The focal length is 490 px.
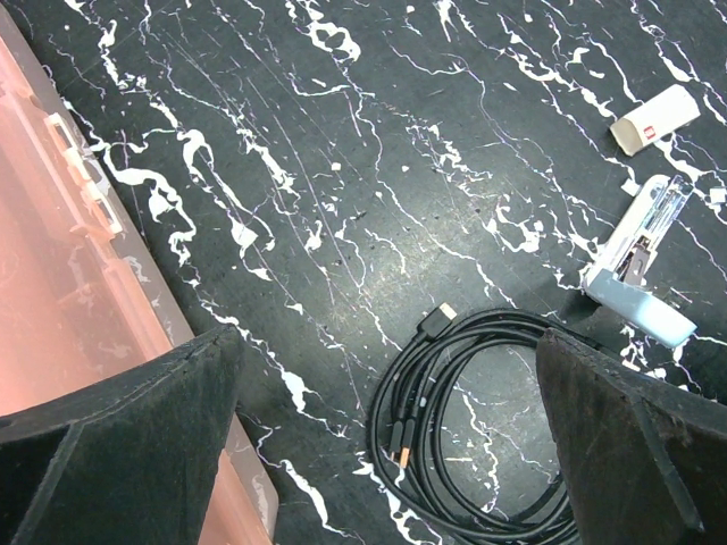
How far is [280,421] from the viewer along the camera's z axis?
32.5cm

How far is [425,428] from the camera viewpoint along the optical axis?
0.32 meters

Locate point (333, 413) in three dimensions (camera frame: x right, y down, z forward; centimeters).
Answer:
(-1.9, 9.3, 32.6)

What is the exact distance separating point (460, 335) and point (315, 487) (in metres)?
0.14

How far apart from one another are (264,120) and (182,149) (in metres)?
0.06

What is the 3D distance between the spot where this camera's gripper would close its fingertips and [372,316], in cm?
18.7

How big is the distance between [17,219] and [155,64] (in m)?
0.19

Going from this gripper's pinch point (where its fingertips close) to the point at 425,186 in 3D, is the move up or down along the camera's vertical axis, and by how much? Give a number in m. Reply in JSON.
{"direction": "up", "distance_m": 0.080}

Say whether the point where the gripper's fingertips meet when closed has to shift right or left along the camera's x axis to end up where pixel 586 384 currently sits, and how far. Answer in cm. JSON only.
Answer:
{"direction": "right", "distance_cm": 4.3}

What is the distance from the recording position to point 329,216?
0.35m

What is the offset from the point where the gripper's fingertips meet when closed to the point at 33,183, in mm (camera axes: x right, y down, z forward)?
(-153, -58, 76)

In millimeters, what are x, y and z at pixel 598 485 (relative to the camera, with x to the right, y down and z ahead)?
(50, 46, 101)

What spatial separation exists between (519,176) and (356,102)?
130 mm

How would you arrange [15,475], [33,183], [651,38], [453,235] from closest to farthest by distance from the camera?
[15,475]
[33,183]
[453,235]
[651,38]

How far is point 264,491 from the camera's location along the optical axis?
11.33 inches

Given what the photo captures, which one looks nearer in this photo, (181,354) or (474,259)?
(181,354)

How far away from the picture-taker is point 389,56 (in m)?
0.36

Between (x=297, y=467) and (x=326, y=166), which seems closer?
(x=297, y=467)

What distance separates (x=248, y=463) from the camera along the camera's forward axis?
29.0 centimetres

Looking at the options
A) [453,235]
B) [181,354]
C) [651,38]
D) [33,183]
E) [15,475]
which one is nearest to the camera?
[15,475]

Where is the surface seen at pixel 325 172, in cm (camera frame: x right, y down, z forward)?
(-2.6, -7.1, 35.0)

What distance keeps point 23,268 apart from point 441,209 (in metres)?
0.24

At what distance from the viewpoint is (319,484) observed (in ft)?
1.05

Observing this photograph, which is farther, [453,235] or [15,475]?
[453,235]

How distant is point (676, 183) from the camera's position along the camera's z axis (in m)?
0.32

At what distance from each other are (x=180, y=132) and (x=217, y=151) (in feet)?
0.10

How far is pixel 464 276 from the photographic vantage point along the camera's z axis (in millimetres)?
339
